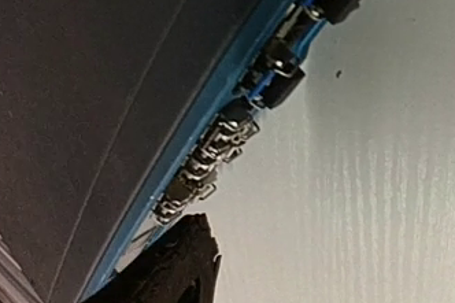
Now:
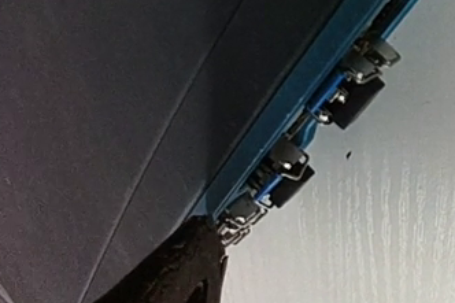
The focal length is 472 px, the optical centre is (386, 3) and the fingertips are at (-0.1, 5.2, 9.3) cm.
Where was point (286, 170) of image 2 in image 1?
[278, 68]
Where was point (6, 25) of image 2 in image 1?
out of view
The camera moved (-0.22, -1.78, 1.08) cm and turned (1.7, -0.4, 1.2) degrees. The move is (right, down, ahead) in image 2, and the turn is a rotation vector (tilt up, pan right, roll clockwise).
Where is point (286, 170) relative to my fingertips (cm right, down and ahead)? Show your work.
Match in image 1: (278, 68)
Lens distortion: too large to triangulate
Depth ≈ 9.8 cm
Right of the camera ≈ -2.2 cm
Down from the camera ≈ 3.7 cm
From the fingertips = (right, down, depth) − fingertips = (-2.2, 3.7, 9.8) − (-0.1, 5.2, 9.3) = (-2.1, -1.5, 0.5) cm
Between the fingers? maybe
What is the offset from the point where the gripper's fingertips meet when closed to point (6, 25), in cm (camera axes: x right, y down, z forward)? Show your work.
Match in image 1: out of view, so can't triangulate
Depth ≈ 12.5 cm
Right of the camera ≈ -13.0 cm
Down from the camera ≈ 0.7 cm
From the fingertips = (right, down, depth) − fingertips = (-13.0, 0.7, 12.5) − (-0.1, 5.2, 9.3) = (-12.9, -4.5, 3.2) cm
Between the fingers? no
